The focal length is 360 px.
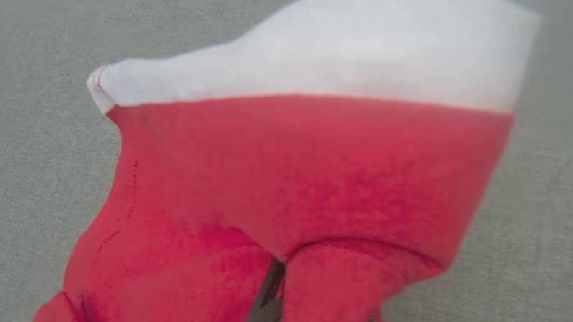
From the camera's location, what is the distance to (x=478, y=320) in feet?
0.431

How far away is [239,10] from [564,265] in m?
0.245

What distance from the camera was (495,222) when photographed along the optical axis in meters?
0.145

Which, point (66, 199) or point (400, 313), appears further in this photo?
point (66, 199)

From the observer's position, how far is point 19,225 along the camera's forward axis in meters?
0.230

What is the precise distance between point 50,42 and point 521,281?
0.397 metres

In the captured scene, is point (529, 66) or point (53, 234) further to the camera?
point (53, 234)

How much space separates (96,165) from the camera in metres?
0.230

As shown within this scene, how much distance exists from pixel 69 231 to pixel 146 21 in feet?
0.576

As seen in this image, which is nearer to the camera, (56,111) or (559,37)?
(559,37)

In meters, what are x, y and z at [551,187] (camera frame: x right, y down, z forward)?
(0.113, 0.011, 0.144)

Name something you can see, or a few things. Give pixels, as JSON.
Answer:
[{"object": "white band", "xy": [333, 56]}]

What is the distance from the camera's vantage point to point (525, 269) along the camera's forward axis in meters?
0.134

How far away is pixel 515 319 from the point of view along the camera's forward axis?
0.128 m

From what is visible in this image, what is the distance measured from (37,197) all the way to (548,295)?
28.7 centimetres

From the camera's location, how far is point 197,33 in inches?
10.47

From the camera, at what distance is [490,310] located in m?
0.131

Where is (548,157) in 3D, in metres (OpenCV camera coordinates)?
(0.115, -0.002, 0.150)
